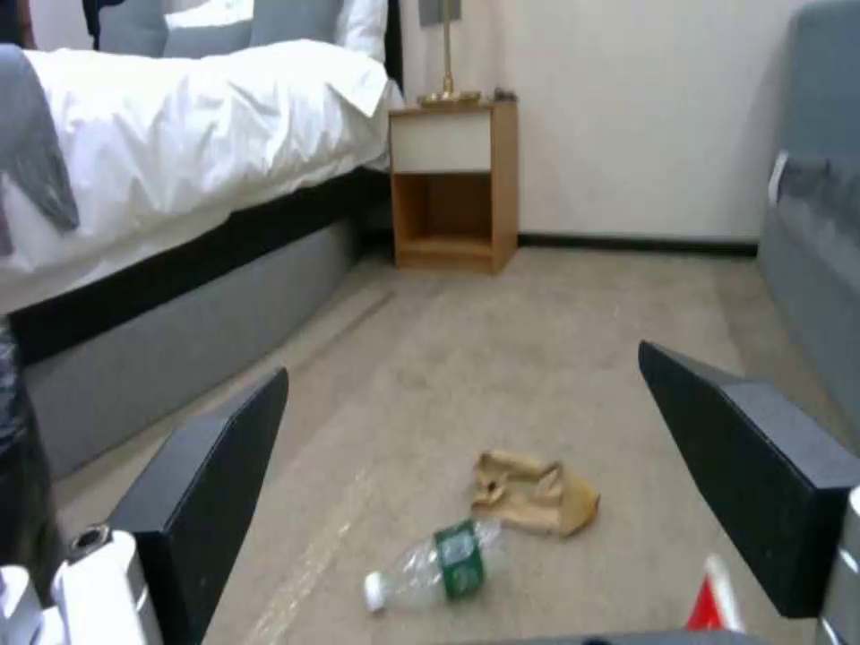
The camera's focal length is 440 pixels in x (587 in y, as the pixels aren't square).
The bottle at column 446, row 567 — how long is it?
17.5 centimeters

